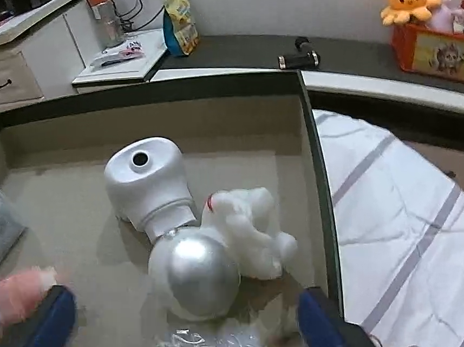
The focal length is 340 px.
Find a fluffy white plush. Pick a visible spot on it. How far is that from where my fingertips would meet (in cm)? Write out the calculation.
Where the fingertips would meet: pixel (187, 296), depth ~ 12.9 cm
Fluffy white plush: pixel (256, 228), depth ~ 14.7 cm
Ahead = object depth - fingertip depth = 14.7 - 12.9 = 1.8 cm
Right of the fingertips ~ 3.1 cm
Down from the fingertips ~ -2.5 cm
Straight-line distance = sqrt(ahead**2 + right**2 + down**2) = sqrt(1.8**2 + 3.1**2 + (-2.5)**2) = 4.4 cm
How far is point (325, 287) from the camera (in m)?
0.132
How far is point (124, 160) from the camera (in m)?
0.184
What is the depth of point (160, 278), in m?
0.152
